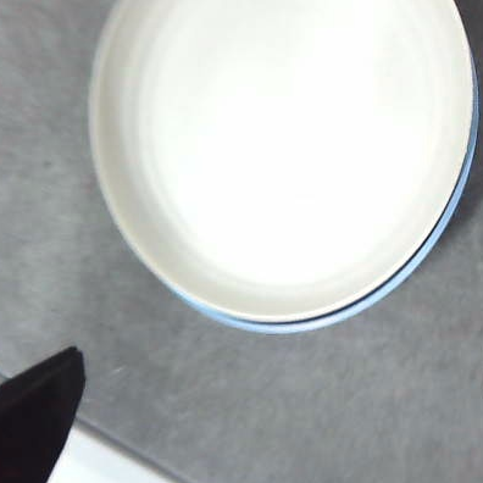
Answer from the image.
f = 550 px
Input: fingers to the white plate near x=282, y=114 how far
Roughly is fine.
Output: Around 0.19 m, I'd say.
